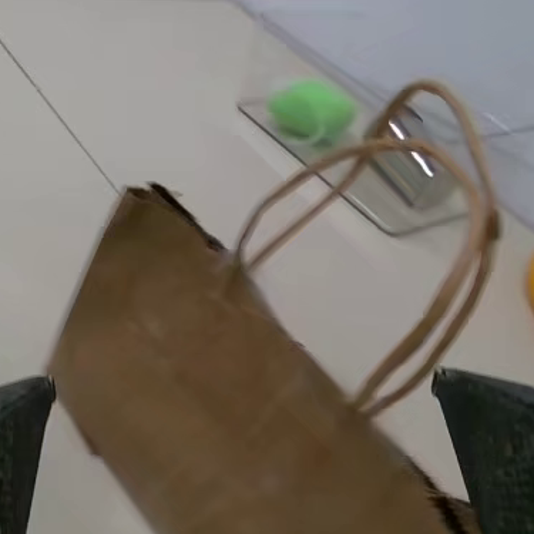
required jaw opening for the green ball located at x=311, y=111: 79 mm.
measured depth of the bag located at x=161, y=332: 253 mm.
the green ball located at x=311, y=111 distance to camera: 566 mm.
